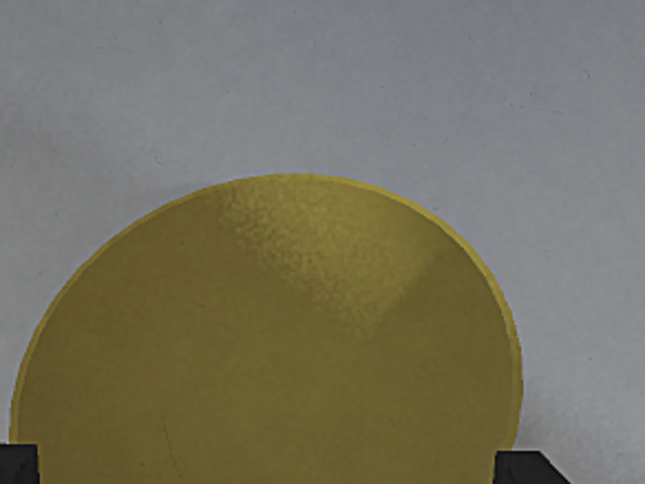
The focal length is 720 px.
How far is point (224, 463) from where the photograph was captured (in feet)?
0.861

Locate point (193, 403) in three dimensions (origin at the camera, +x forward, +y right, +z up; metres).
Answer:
(0.280, -0.052, -0.065)

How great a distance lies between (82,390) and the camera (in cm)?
26.6

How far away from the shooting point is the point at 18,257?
1.150 ft

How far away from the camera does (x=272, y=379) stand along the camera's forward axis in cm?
28.3

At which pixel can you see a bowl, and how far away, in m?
(268, 407), 0.275 m

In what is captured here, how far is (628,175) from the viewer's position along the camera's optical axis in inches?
12.95

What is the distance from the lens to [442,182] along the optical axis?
1.123 ft

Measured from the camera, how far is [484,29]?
410 millimetres

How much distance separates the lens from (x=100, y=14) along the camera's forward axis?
485 mm
